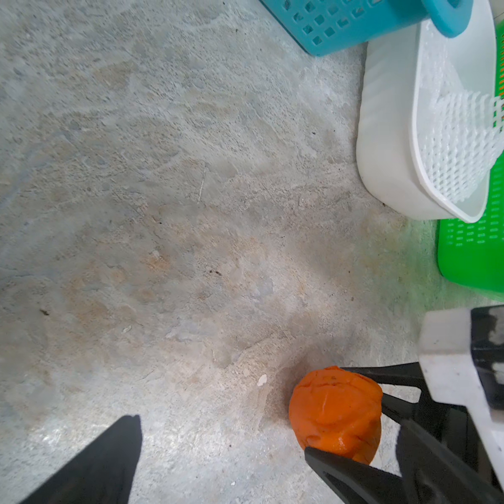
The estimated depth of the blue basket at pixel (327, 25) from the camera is 20 cm.
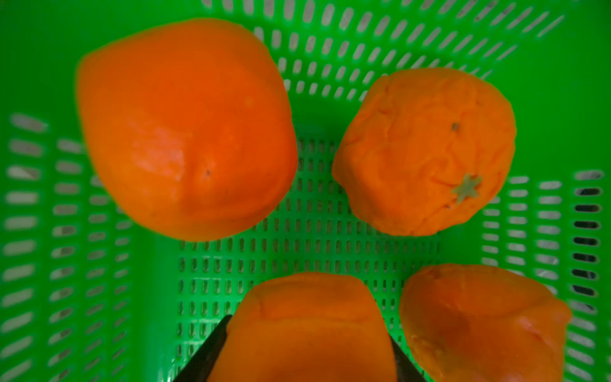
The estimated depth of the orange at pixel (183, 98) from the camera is 6 cm.
